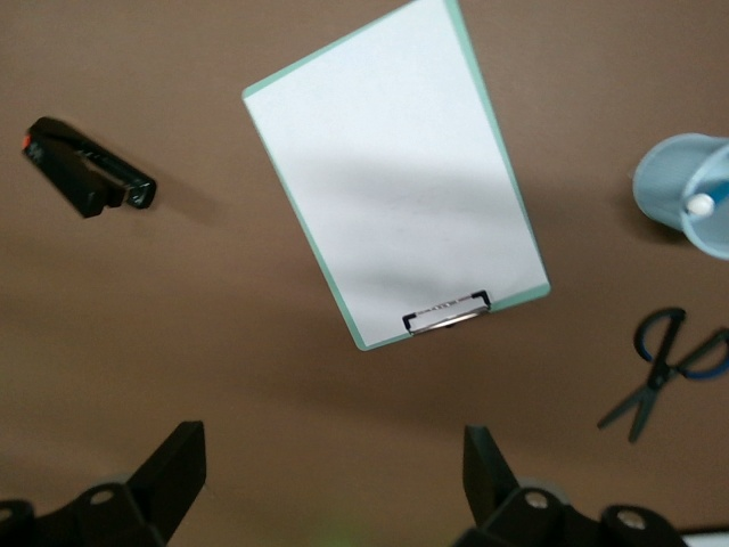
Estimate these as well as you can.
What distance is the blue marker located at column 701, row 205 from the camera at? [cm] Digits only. 30
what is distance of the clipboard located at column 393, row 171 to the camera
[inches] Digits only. 18
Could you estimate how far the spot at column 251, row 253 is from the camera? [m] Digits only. 0.50
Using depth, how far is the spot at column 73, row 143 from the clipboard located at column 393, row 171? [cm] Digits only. 35
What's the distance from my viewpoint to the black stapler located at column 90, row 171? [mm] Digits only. 440
